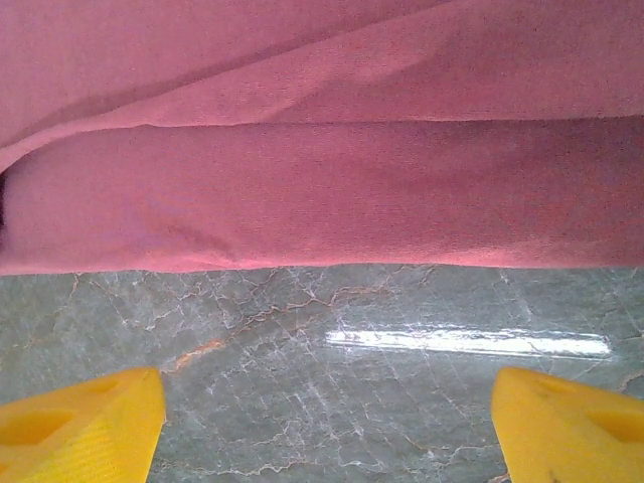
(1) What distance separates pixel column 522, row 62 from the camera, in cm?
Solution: 11.6 centimetres
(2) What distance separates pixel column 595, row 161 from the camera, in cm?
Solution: 11.5 centimetres
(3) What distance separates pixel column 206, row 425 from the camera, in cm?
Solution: 25.6 centimetres
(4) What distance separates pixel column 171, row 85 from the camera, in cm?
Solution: 18.4 centimetres
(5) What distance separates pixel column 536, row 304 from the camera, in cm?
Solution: 13.7 centimetres
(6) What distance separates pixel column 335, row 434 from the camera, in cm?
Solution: 20.2 centimetres
